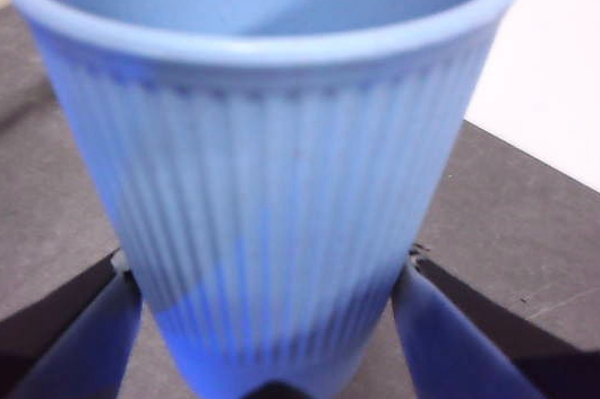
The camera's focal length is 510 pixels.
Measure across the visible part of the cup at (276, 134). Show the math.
True span ~ 6.2 cm
Edges: (31, 31), (431, 200)
Span in the image = sqrt((431 - 31)**2 + (200 - 31)**2) = 434 px
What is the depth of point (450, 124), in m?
0.069
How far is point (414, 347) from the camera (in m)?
0.111
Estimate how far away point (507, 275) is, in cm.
54.0
